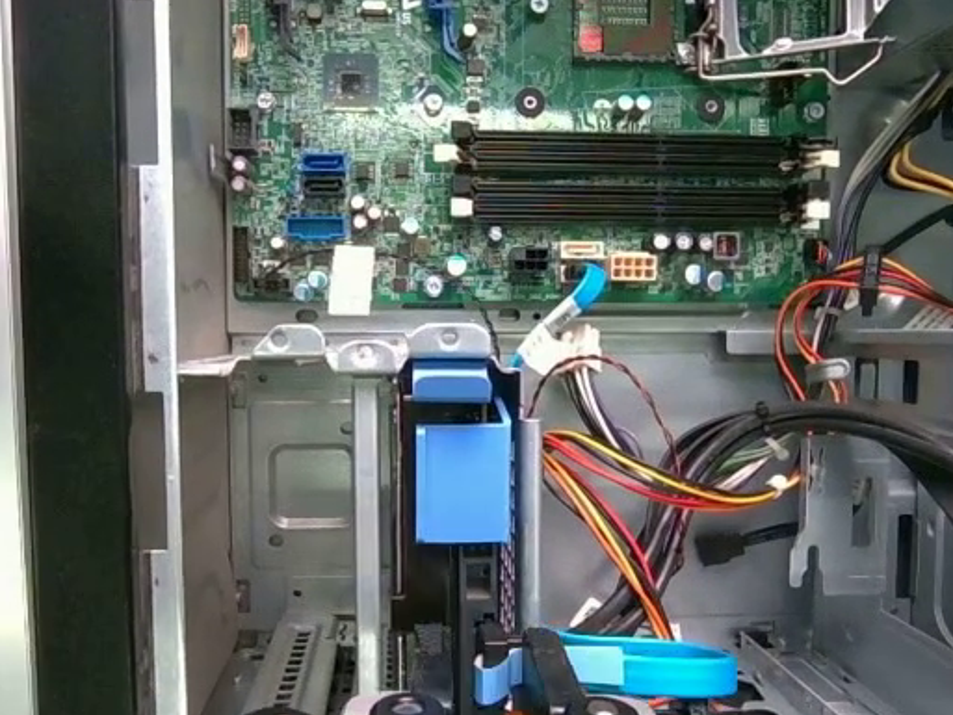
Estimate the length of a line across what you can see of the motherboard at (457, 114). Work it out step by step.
Real size ≈ 24.4 cm
Opposite edges: (229, 114), (825, 114)
Apparent size = 825 - 229 = 596 px
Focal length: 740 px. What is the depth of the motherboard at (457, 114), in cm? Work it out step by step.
Depth = focal length × real size / apparent size = 740 × 24.4 / 596 = 30.3 cm
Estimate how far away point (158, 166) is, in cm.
14.6
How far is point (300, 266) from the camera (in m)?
0.30
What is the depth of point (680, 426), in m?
0.32
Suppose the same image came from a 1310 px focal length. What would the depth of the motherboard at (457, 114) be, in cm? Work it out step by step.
Depth = focal length × real size / apparent size = 1310 × 24.4 / 596 = 53.6 cm
